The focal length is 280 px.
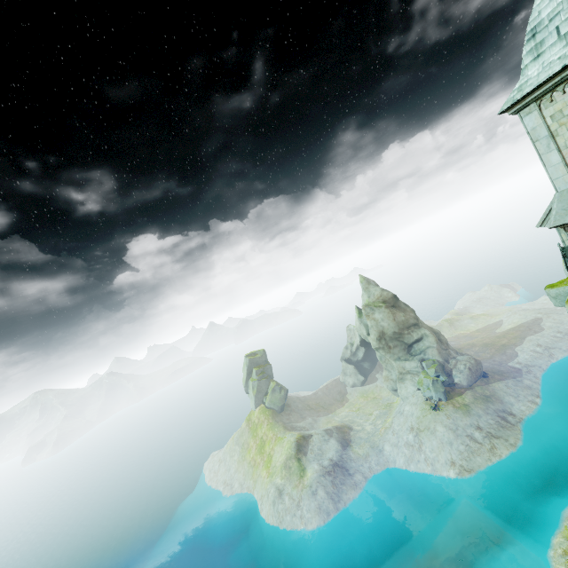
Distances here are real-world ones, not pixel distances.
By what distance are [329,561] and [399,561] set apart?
1046 centimetres

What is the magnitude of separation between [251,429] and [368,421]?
3091 centimetres

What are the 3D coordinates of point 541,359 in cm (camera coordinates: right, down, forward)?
(5668, 1668, 6244)

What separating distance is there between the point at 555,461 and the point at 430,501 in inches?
775

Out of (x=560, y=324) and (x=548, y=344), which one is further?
(x=560, y=324)

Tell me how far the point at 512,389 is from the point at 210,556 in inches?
2771

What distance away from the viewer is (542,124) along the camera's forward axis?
1341cm

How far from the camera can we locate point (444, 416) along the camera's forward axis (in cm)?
5212

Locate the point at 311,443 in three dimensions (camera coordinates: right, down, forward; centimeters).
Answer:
(586, 3452, 6153)

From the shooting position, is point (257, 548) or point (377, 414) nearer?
point (257, 548)

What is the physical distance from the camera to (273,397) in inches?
3081

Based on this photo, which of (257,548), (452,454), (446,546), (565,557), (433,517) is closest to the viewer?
(565,557)

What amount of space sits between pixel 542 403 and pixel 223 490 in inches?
2825

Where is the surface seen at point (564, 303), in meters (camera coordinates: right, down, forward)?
(21.23, 1.51, 21.47)

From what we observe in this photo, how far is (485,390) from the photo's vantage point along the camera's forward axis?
55.9 m

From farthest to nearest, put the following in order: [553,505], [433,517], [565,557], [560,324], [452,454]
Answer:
1. [560,324]
2. [452,454]
3. [433,517]
4. [553,505]
5. [565,557]

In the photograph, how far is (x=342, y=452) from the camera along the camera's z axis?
58.9m

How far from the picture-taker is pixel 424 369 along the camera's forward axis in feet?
200

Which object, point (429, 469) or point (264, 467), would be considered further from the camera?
point (264, 467)

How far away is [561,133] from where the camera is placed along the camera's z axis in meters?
13.0

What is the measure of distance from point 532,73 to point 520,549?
4949cm

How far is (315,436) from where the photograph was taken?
6272 centimetres

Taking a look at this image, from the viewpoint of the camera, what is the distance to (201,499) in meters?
73.4
